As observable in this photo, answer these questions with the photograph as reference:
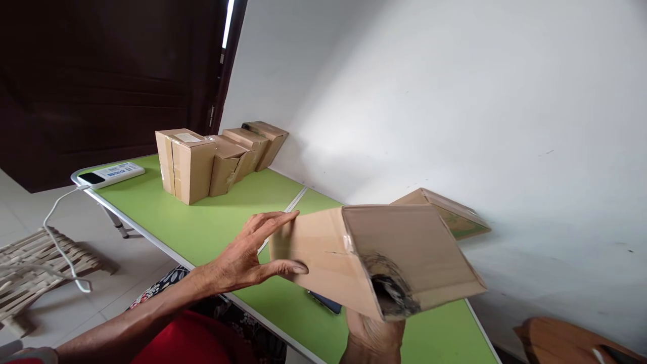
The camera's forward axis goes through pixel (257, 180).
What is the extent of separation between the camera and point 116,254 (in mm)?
757

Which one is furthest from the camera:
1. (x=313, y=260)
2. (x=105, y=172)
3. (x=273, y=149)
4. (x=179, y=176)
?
(x=273, y=149)

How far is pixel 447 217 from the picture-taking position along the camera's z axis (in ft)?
1.578

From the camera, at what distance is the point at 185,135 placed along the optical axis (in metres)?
0.378

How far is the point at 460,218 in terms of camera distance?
18.76 inches

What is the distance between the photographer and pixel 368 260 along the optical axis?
0.464 feet

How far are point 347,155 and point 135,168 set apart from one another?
2.494ft

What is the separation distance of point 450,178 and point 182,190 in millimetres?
859

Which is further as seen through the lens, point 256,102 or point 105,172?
point 256,102

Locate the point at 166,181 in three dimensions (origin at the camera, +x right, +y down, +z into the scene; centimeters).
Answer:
(-26.8, 0.4, 48.0)

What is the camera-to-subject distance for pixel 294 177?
80.3 cm

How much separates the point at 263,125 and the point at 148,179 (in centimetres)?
50.8

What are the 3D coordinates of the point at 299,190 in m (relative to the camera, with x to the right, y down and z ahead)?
(0.188, 0.057, 0.721)

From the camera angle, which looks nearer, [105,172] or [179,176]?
[179,176]

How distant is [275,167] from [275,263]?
26.29 inches

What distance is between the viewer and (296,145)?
0.717 metres

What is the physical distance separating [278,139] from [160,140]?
0.418 m

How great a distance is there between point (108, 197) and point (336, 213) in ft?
1.939

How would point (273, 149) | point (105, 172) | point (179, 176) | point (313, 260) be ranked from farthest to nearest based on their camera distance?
point (273, 149) → point (105, 172) → point (179, 176) → point (313, 260)

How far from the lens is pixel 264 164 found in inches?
29.15

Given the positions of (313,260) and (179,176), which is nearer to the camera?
(313,260)

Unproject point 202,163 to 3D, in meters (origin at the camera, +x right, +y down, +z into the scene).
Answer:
(-0.135, -0.055, 0.402)

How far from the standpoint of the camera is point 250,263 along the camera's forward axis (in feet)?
0.682
